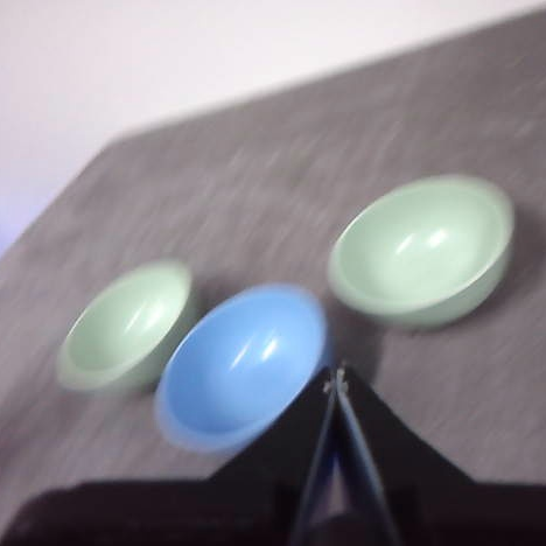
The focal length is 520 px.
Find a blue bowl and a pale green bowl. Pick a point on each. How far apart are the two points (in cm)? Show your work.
Blue bowl: at (253, 352), depth: about 44.7 cm
Pale green bowl: at (417, 261), depth: about 44.7 cm
Offset across the image: about 15.9 cm
Depth offset = 44.7 - 44.7 = 0.0 cm
Distance = sqrt(offset across the image^2 + depth offset^2) = sqrt(15.9^2 + 0.0^2) = 15.9 cm
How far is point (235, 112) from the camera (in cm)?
87.5
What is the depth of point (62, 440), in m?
0.49
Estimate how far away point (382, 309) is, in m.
0.36
